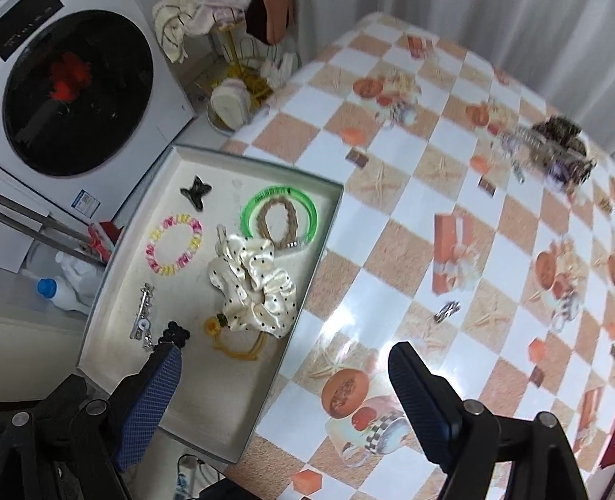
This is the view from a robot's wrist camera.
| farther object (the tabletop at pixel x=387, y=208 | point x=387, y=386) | the tabletop at pixel x=387, y=208 |
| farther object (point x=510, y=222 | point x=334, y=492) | point x=510, y=222 |
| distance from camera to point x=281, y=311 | 26.1 cm |
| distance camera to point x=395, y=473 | 23.4 cm |
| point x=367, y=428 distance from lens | 25.3 cm |
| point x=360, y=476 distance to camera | 23.5 cm |
